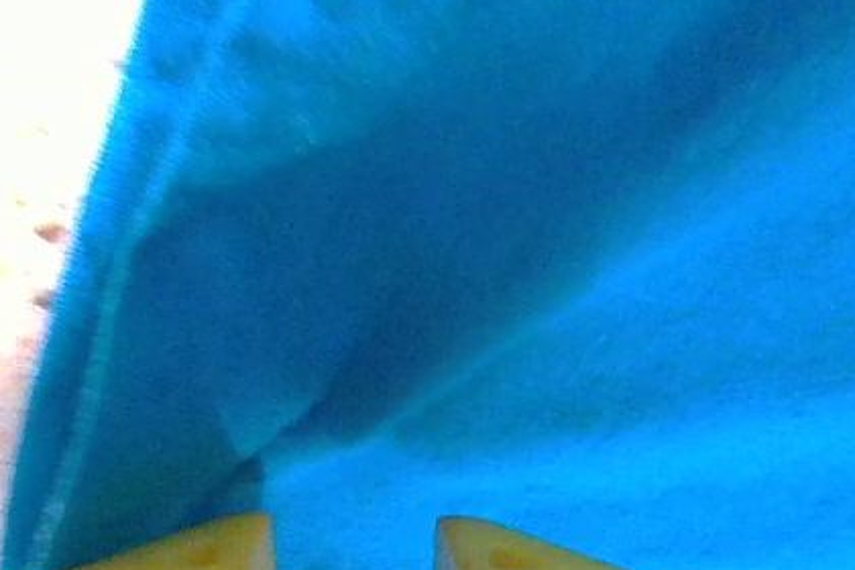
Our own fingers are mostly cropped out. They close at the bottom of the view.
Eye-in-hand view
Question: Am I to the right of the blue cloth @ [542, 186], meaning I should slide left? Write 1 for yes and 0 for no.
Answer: 0

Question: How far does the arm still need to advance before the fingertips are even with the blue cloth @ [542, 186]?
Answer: Roughly 1.7 cm.

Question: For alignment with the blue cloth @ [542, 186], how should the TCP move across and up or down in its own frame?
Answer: Right by 2.1 cm / up by 4.0 cm.

